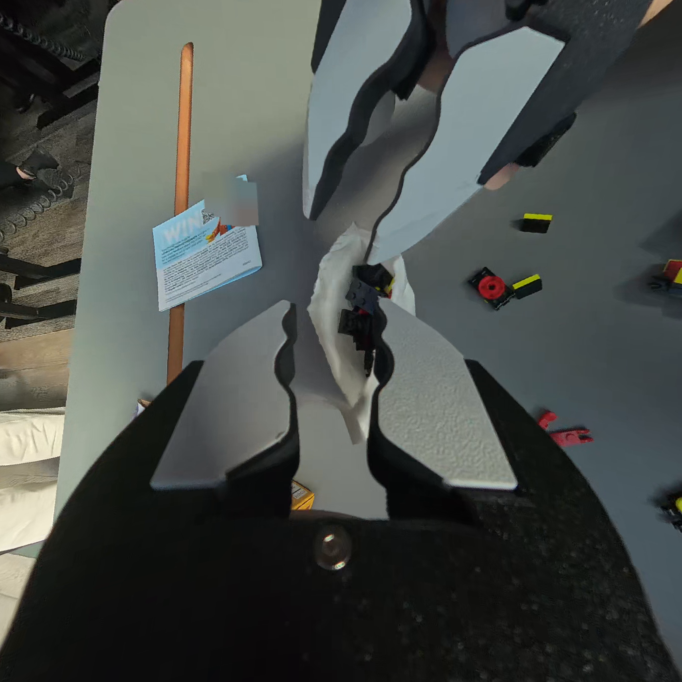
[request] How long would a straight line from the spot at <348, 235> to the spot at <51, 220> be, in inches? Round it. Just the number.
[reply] 91
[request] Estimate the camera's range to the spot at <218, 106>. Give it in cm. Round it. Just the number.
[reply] 35
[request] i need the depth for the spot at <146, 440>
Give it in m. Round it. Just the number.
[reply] 0.07
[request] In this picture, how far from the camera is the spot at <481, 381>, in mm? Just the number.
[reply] 87
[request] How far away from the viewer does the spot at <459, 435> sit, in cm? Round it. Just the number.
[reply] 7
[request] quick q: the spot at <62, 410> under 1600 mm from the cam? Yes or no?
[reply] Yes.
